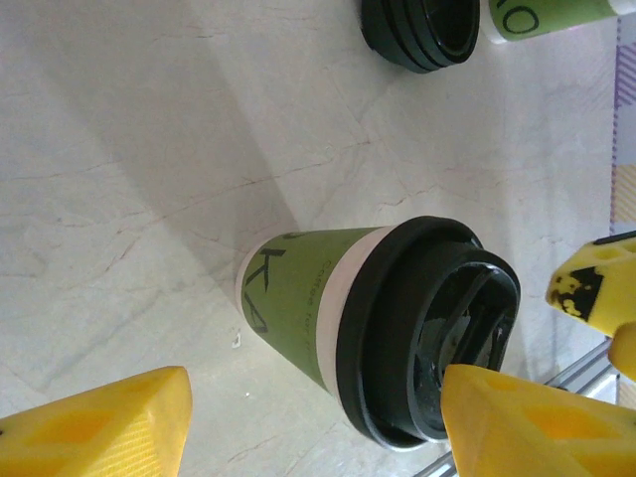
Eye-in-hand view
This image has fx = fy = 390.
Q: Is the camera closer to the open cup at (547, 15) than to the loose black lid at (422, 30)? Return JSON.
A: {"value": false}
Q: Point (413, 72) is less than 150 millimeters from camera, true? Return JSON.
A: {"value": false}
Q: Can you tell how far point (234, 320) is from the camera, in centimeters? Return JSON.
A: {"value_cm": 22.5}
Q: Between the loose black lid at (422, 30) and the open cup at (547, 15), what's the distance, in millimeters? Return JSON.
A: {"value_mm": 148}
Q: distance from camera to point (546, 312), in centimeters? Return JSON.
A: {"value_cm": 46.1}
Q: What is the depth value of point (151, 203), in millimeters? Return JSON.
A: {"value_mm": 194}
